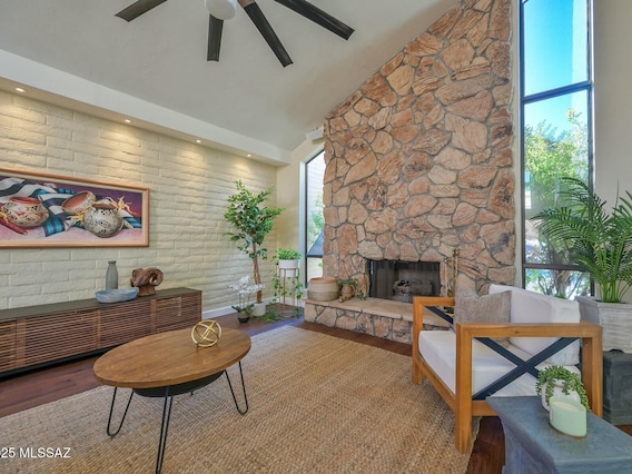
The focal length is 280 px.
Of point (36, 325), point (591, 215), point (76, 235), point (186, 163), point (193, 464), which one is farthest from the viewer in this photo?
point (186, 163)

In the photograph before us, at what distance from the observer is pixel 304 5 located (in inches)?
83.6

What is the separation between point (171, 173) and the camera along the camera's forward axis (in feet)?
13.1

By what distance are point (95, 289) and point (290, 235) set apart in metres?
2.84

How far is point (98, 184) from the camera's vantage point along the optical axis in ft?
11.0

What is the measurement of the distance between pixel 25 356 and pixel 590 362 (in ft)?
13.5

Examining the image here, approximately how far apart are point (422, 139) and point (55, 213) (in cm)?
423

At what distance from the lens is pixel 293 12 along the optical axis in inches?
117

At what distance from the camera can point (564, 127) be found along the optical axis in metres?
2.86

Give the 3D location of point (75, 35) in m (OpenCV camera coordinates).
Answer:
(-2.16, -1.83, 2.68)

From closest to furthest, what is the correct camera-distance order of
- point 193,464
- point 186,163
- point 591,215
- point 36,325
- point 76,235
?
point 193,464 < point 591,215 < point 36,325 < point 76,235 < point 186,163

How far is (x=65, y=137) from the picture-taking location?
3.16 m

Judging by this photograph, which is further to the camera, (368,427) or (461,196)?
(461,196)

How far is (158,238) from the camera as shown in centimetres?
389

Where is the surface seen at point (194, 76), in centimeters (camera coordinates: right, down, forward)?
(-140, -187, 337)

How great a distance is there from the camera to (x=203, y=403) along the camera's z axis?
205cm

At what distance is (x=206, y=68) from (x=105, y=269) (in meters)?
2.61

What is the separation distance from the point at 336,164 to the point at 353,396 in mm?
3269

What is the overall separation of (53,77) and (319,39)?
8.94 feet

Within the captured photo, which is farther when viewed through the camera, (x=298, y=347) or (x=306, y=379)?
(x=298, y=347)

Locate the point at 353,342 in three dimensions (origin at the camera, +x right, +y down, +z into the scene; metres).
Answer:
(0.44, 1.20, 3.20)

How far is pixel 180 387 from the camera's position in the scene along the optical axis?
1.59 m

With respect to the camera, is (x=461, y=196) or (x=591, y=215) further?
(x=461, y=196)
